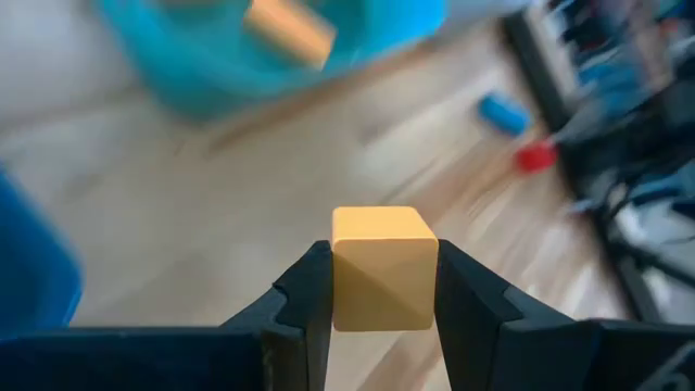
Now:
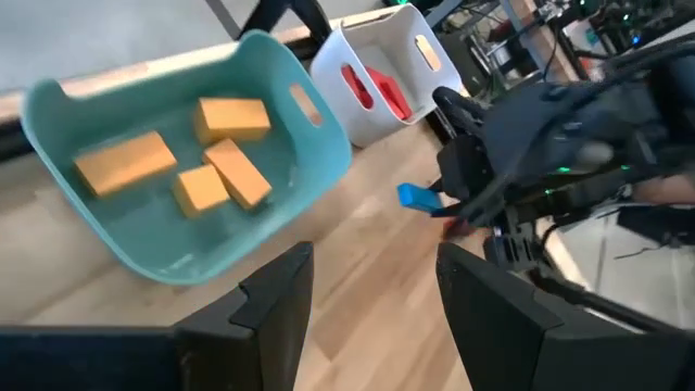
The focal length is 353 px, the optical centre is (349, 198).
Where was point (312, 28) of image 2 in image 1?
out of view
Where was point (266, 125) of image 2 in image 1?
out of view
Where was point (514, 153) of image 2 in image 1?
moved
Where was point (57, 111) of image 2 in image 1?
out of view
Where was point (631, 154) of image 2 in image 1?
moved
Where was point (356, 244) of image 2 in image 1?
[423, 150]
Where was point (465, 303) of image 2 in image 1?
on the gripper
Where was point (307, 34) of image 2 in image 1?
out of view
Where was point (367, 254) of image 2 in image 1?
[434, 164]
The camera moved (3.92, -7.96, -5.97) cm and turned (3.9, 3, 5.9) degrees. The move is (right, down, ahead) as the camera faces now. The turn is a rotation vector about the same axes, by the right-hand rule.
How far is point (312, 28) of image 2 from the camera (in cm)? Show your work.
Same point in image 1: out of view, so can't triangulate
Estimated depth ~ 42.8 cm
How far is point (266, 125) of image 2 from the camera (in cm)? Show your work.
Same point in image 1: out of view, so can't triangulate
Estimated depth ~ 33.1 cm
